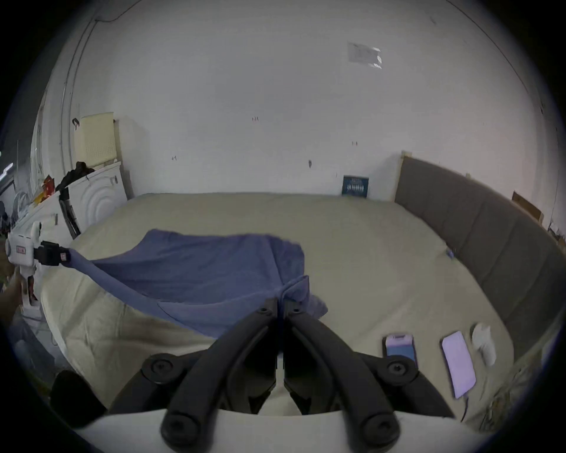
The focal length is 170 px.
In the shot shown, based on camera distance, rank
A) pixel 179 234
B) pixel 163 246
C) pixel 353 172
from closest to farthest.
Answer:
pixel 163 246
pixel 179 234
pixel 353 172

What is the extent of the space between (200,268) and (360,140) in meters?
1.064

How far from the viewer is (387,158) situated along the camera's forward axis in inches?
35.70

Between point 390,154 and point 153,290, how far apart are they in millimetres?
1341

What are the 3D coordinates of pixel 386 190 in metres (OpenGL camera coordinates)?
(0.720, 0.253, -1.011)

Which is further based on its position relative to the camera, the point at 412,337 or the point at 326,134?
the point at 326,134

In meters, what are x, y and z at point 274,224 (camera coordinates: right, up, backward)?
(-0.034, 0.008, -0.650)

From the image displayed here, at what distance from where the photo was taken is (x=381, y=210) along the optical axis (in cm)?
77.2

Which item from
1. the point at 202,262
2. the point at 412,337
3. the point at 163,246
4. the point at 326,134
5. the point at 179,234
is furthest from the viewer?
the point at 326,134

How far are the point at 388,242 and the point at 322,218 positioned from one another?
0.965 feet

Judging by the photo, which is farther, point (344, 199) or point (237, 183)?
point (237, 183)

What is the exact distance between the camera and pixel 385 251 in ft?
1.569

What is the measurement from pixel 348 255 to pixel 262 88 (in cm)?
100.6

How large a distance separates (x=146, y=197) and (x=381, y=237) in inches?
61.52

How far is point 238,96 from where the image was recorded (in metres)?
0.799

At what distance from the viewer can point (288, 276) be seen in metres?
0.382

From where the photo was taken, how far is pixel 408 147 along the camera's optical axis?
0.842 meters

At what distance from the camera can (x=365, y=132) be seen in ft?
2.786

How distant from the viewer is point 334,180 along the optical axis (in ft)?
3.356

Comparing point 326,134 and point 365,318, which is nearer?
point 365,318

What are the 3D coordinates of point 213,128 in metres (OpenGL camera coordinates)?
(-0.452, 0.635, -0.905)

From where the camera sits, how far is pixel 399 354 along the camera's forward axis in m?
0.209

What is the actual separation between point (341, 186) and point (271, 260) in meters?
0.820
